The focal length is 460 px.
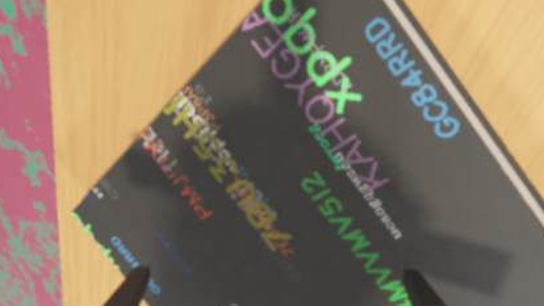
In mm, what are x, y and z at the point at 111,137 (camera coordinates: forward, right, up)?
(226, -78, 7)

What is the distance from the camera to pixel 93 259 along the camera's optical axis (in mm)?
289

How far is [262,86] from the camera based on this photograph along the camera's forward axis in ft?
0.496

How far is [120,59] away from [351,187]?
0.378ft

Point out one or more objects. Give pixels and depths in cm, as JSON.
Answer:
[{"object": "book", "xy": [337, 200], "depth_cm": 15.5}]

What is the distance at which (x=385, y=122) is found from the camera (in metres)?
0.134

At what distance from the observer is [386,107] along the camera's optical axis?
0.434 ft

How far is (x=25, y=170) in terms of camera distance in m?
0.284

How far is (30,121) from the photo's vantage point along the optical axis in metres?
0.258

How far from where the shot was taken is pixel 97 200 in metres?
0.231

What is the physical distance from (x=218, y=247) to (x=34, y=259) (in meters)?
0.208

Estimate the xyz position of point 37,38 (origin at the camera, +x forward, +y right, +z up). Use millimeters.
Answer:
(223, -111, 54)

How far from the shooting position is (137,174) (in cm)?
20.5
